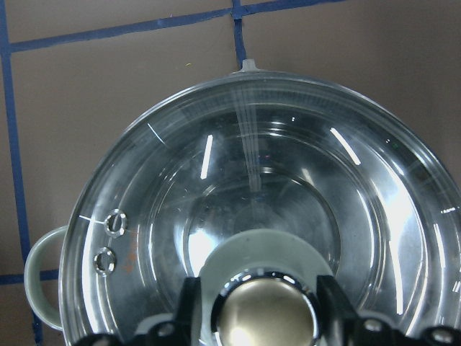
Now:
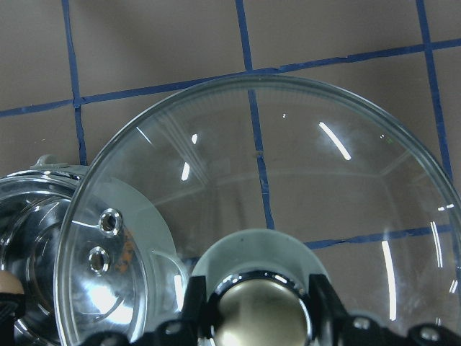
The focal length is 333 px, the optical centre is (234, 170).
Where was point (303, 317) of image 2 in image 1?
moved
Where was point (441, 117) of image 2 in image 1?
out of view
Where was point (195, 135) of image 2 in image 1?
out of view
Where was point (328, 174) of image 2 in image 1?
out of view
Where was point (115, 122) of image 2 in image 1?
[292, 39]
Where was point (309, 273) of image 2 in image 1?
on the gripper
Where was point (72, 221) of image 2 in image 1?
moved
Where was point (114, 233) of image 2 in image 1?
moved
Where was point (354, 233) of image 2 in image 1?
out of view
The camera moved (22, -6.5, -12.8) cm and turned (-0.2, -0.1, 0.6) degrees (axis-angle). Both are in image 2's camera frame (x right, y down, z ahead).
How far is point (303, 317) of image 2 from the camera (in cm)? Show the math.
In image 1: it moved, so can't triangulate
Depth ≈ 13.3 cm
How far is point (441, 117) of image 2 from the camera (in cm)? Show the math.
In image 1: out of view, so can't triangulate
Depth ≈ 43.0 cm
